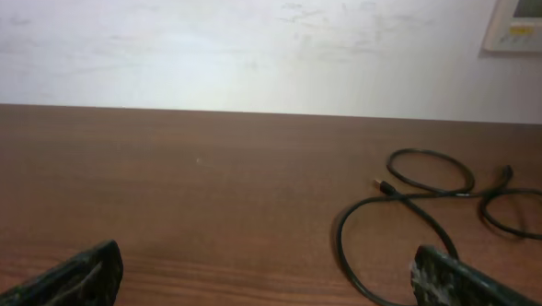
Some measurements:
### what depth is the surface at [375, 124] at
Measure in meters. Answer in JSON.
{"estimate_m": 0.585}

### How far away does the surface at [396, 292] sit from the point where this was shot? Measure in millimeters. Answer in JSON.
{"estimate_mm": 272}

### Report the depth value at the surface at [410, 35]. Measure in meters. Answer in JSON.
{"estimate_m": 0.537}

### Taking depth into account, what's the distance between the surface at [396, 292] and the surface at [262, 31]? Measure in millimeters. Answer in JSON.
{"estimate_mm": 469}

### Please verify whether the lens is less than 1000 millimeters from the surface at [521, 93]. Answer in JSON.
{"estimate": true}

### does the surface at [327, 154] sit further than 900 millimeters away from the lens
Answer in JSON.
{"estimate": false}

